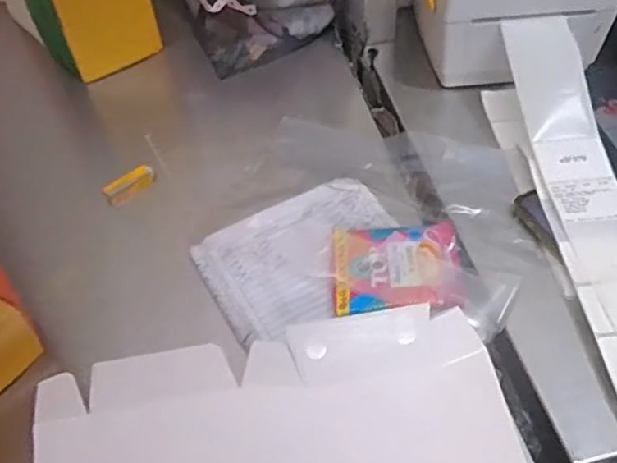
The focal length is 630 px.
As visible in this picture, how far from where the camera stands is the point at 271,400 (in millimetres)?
444

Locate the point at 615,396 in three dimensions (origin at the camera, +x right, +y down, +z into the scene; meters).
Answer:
(0.207, 0.111, 0.419)

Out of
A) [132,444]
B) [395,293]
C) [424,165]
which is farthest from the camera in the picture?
[424,165]

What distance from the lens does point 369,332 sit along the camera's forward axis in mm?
459

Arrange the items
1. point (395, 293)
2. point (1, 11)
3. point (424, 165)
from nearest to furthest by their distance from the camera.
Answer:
1. point (395, 293)
2. point (424, 165)
3. point (1, 11)

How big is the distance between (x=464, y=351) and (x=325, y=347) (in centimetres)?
9.9

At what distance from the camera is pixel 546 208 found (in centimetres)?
51.5

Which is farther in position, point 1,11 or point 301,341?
point 1,11

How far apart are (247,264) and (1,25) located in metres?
0.64

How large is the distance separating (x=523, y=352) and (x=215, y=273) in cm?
25.4

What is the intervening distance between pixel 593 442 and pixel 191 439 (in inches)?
10.46

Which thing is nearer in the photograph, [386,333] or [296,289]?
[386,333]

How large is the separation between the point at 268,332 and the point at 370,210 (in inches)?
5.99

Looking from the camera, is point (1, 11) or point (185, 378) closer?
point (185, 378)

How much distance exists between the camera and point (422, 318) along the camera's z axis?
45.7cm

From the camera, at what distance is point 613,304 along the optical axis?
0.45 m

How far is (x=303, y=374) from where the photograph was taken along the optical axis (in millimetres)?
450

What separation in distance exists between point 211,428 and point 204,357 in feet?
0.17

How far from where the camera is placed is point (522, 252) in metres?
0.50

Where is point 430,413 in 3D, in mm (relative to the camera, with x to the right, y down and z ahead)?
(82, 122, 423)

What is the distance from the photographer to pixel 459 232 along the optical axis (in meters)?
0.52

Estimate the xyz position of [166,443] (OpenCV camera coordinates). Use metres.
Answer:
(-0.096, 0.145, 0.438)

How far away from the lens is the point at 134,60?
774mm
